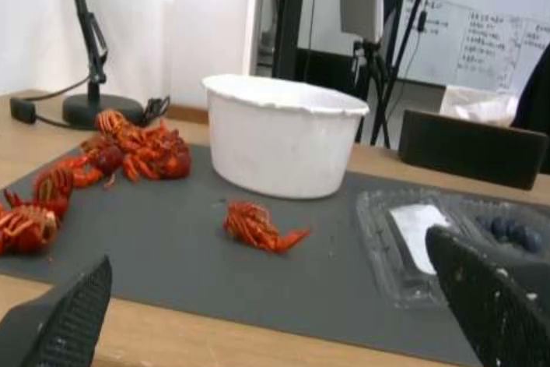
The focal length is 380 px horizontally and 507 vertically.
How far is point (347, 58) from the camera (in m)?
2.504
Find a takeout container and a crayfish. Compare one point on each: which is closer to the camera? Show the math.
Takeout container: pixel (280, 134), depth ≈ 43.4 cm
Crayfish: pixel (249, 224), depth ≈ 35.0 cm
Comparison: 35.0 < 43.4
Closer: crayfish
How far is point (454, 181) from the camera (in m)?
0.662
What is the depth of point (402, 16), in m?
2.272
